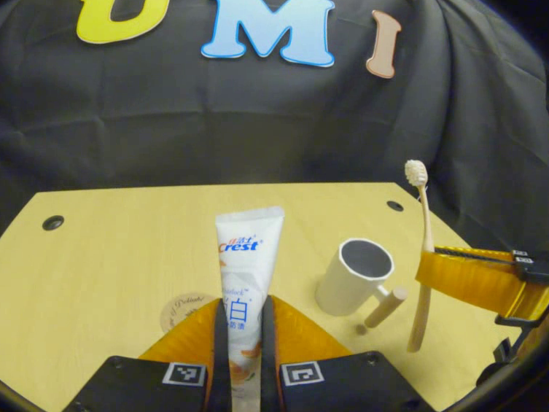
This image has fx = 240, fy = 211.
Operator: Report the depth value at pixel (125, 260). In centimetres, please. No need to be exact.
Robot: Roughly 35cm.
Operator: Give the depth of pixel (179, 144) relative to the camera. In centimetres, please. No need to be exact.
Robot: Roughly 64cm.
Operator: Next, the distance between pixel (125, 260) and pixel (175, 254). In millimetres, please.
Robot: Roughly 96mm.
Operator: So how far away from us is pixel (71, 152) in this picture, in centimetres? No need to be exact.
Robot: Roughly 52cm.
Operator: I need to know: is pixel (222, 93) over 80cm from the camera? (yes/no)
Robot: No.
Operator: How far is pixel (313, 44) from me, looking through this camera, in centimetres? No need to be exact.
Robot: Roughly 56cm.
